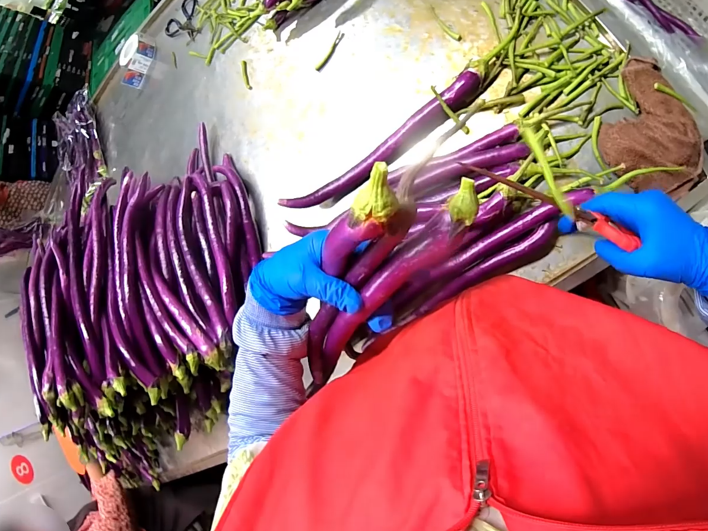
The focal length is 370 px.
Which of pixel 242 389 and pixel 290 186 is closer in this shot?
pixel 242 389

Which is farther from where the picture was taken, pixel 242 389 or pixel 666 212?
pixel 242 389

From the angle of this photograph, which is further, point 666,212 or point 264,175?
point 264,175

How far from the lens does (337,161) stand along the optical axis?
53.4 cm

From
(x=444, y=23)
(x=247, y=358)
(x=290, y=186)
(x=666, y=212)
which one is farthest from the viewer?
(x=290, y=186)

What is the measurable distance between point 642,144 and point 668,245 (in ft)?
0.678

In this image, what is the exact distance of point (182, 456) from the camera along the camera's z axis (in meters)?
0.795

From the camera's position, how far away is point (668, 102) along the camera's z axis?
296mm

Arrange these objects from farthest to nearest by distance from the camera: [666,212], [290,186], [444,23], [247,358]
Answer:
[290,186] → [444,23] → [247,358] → [666,212]

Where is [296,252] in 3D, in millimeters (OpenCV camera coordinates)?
(-52, -11, 327)

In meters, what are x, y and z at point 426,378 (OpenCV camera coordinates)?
(0.049, 0.079, 0.240)

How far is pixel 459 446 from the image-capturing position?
17.6 centimetres

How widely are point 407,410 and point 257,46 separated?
0.658 meters

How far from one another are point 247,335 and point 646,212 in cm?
37.5

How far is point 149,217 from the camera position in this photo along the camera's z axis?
0.592m

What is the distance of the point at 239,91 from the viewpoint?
59.9cm

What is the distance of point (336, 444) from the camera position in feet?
0.791

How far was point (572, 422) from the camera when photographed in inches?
6.46

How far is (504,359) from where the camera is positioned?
21.9cm

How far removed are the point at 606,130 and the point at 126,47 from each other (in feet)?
3.441

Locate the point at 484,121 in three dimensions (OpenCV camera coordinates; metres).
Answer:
(0.168, -0.195, 0.436)

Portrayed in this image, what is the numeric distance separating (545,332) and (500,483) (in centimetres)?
13.8

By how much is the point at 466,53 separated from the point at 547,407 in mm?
467
